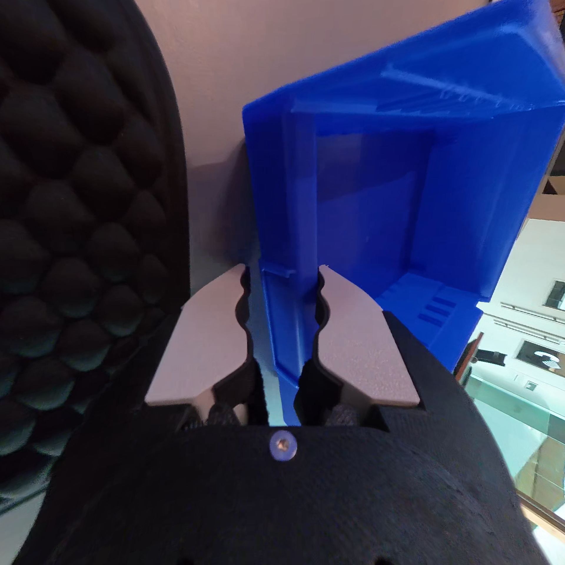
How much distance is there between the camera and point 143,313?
95mm

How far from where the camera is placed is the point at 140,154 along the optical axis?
0.079m

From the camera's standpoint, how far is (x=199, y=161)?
109 millimetres

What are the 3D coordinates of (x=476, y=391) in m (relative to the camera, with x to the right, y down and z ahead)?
(3.633, 2.044, 4.431)

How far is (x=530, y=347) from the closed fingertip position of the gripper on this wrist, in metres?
5.588

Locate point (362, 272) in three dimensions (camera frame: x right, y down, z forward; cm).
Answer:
(8.4, -1.0, 25.1)

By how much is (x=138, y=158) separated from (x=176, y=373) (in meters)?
0.071

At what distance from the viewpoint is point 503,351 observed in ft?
13.663

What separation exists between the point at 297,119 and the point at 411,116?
0.108 meters

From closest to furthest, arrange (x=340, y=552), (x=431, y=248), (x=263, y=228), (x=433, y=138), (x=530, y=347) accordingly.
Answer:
(x=340, y=552), (x=263, y=228), (x=433, y=138), (x=431, y=248), (x=530, y=347)

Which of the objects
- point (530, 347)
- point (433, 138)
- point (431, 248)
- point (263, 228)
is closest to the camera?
point (263, 228)

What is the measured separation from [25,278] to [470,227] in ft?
1.226

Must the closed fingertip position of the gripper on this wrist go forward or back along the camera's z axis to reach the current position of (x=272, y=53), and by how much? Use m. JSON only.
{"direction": "back", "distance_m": 0.028}

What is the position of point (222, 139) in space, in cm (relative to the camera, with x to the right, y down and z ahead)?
(-2.9, -6.8, 11.3)

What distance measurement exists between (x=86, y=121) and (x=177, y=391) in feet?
0.265

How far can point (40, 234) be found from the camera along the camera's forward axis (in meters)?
0.068

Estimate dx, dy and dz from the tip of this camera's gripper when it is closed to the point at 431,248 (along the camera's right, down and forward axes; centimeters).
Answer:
(20.5, -3.8, 17.9)

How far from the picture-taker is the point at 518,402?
420.8 cm

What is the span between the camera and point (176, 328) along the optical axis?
0.084 metres

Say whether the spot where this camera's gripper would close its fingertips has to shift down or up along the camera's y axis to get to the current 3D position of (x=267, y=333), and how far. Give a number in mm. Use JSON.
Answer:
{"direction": "down", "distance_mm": 46}

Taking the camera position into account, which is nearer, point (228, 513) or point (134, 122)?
point (228, 513)

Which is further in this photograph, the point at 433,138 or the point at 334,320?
the point at 433,138

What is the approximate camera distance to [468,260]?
0.298 metres

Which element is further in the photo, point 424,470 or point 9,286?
point 9,286

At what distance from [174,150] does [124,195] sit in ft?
0.080

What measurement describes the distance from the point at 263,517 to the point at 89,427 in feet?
0.150

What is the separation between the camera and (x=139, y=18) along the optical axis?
0.230 ft
